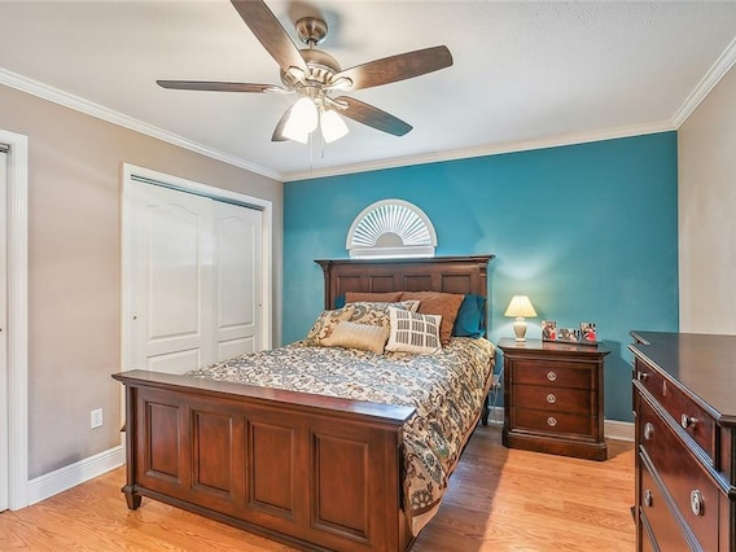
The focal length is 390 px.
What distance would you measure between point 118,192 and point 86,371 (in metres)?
1.23

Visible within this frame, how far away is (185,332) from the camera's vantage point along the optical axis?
3359 mm

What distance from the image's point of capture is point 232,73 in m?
2.21

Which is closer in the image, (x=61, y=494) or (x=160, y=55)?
(x=160, y=55)

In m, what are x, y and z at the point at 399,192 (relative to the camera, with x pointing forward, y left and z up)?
(3.84, -0.32, 0.82)

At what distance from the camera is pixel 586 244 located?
124 inches

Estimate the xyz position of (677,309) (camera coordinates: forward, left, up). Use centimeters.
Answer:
(288, -232, -25)

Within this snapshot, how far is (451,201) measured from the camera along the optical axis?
3610 millimetres

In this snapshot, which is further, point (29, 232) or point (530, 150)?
point (530, 150)

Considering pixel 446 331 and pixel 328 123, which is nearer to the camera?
pixel 328 123

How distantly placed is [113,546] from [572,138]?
3.95m

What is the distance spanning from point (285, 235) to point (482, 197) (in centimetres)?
219

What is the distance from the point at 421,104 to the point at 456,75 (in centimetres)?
40

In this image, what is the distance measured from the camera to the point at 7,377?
2.25 meters

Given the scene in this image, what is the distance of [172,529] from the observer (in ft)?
6.58

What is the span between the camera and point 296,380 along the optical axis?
2071 mm

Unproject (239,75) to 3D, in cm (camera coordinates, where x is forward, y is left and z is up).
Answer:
(223, 73, 113)

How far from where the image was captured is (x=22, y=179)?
7.49ft

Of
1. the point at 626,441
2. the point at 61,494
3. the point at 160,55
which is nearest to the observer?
the point at 160,55

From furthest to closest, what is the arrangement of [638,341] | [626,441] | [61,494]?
[626,441]
[61,494]
[638,341]

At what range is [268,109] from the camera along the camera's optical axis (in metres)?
2.66

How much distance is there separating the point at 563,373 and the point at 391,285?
64.5 inches

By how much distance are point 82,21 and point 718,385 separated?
8.88ft
